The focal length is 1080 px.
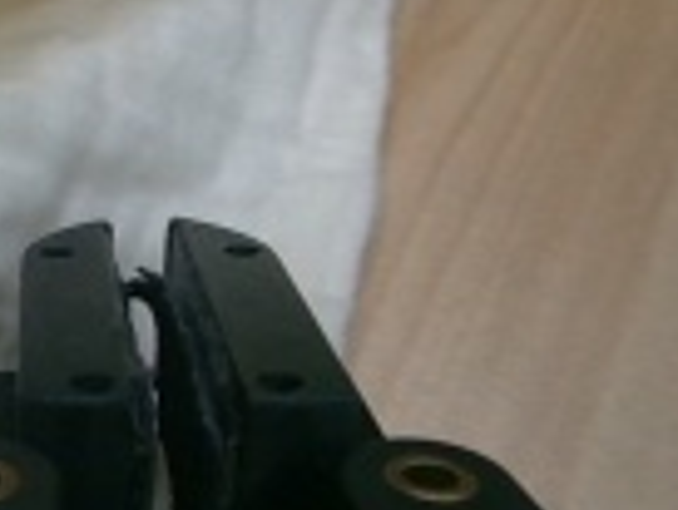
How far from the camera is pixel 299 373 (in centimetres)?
8.2

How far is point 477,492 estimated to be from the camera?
0.242ft

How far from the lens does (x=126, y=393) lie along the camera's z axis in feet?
0.26

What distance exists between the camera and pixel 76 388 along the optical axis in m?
0.08

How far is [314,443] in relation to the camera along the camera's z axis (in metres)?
0.08

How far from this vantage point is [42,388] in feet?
0.25

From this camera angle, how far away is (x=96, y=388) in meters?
0.08
